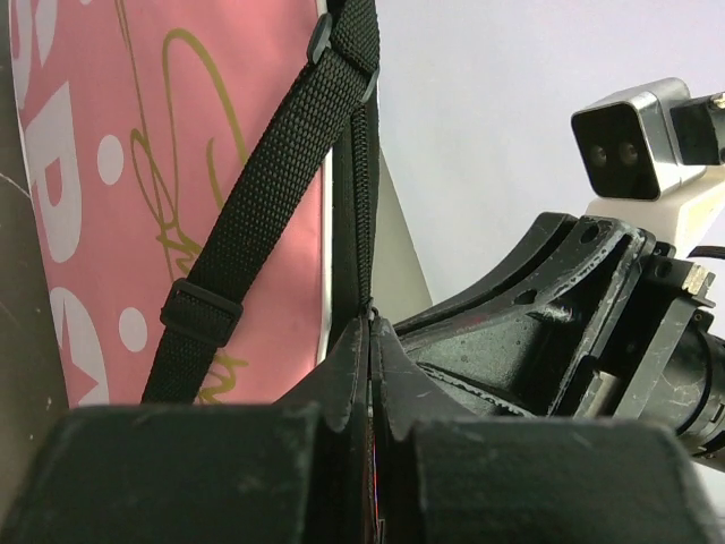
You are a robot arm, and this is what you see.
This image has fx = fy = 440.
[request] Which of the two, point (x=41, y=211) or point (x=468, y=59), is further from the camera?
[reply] point (x=468, y=59)
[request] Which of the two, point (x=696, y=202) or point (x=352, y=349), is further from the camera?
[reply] point (x=696, y=202)
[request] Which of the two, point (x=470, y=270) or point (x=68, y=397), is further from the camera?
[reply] point (x=470, y=270)
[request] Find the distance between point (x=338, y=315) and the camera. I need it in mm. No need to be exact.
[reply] 148
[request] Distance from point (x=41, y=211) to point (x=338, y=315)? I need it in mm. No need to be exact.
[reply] 193
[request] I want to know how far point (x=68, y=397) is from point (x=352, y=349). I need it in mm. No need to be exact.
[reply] 220
